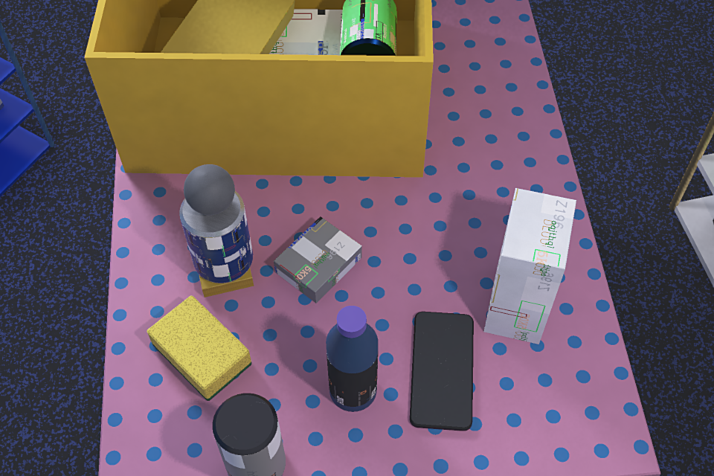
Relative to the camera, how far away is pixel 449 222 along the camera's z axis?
3.989 feet

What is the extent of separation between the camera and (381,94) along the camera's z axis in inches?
44.02

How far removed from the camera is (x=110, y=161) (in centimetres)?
241.0

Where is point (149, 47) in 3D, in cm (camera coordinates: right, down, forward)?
(-29.8, -27.5, 135.2)

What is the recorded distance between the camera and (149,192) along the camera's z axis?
124.4cm

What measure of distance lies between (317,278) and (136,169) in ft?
1.009

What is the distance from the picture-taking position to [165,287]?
3.822ft

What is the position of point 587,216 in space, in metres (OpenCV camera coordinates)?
(0.299, -0.028, 1.219)

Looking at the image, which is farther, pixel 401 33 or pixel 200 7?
pixel 401 33

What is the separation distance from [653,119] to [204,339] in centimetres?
174.2

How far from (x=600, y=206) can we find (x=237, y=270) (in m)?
1.417

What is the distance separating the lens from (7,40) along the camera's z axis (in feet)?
6.950

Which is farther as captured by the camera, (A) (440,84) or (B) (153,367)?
(A) (440,84)

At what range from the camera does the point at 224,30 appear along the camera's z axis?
1.255 metres

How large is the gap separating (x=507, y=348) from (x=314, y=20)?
540mm

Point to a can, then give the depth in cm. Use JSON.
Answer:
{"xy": [369, 28], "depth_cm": 120.8}

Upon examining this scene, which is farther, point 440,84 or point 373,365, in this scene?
point 440,84

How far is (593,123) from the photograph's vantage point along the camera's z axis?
246.9 cm
